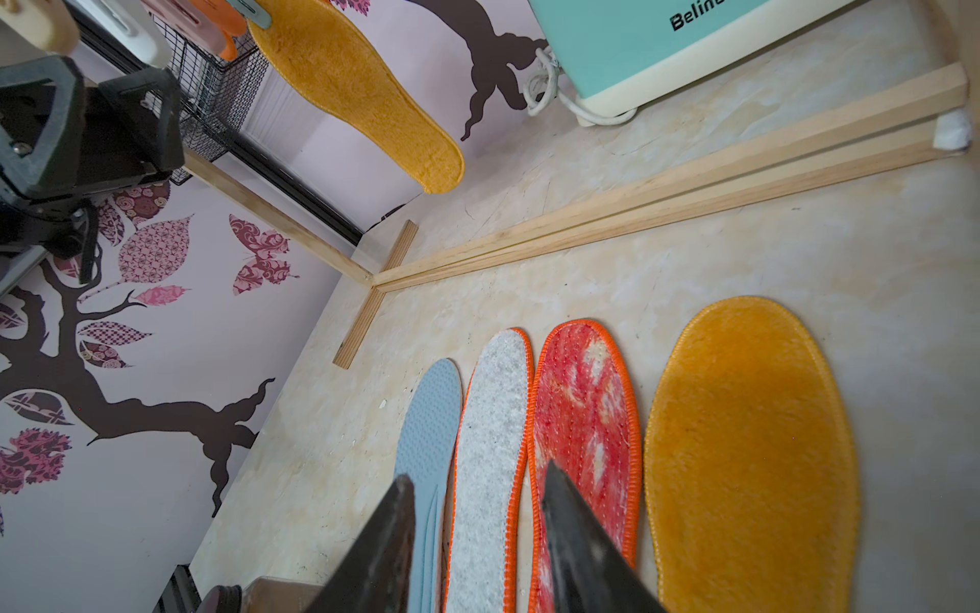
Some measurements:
the felt insole near (750,471) left-right relation to gripper: right
